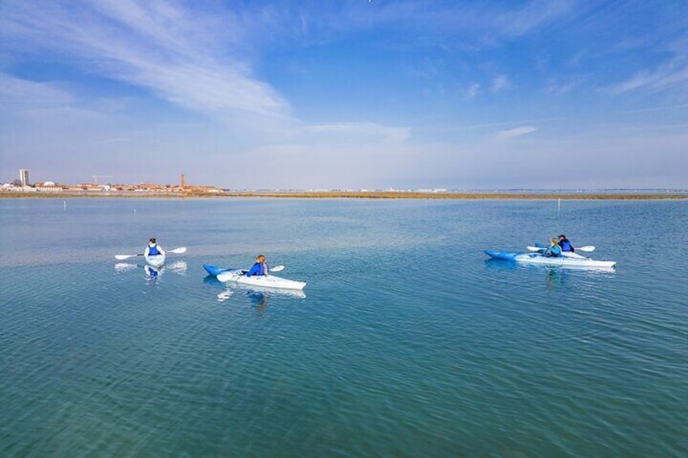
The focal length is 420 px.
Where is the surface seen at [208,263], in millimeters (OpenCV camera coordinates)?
(-9585, 2403, 29312)

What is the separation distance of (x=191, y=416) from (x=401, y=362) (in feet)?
19.8

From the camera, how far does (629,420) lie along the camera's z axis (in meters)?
9.50

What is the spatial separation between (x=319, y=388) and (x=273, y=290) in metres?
10.8

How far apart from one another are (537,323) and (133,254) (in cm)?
2931

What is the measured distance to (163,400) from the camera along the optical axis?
34.2 ft

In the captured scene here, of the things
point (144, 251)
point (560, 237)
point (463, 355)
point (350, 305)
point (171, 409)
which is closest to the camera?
point (171, 409)

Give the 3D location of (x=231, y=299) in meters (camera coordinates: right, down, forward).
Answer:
(-5.38, 3.38, 19.91)

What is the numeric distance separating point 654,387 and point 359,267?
17670 mm

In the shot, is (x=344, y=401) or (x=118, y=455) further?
(x=344, y=401)

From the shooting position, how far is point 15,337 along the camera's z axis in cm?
1455

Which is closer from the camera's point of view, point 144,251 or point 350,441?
point 350,441

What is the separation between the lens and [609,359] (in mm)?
12625

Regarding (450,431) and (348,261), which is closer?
(450,431)

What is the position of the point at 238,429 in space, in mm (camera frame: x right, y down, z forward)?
(-2358, 4464, 9258)

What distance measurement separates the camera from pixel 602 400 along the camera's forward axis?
1029 cm

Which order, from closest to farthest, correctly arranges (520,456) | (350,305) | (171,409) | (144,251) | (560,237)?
1. (520,456)
2. (171,409)
3. (350,305)
4. (560,237)
5. (144,251)

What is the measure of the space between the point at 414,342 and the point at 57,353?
11.6m

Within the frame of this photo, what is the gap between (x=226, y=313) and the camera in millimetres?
17734

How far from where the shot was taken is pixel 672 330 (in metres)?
14.9

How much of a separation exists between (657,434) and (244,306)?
14.9 meters

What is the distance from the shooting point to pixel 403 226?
55031 mm

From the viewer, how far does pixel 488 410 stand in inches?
392
